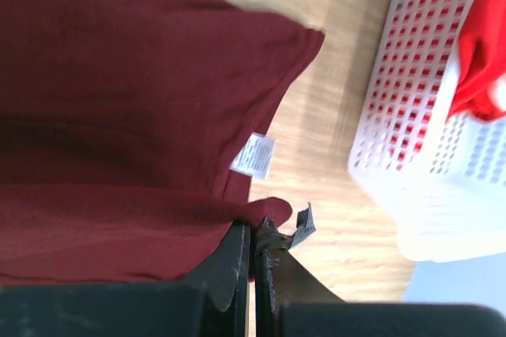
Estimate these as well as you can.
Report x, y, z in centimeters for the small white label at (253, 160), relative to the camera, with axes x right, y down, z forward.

(-0.5, -1.4, 28.8)

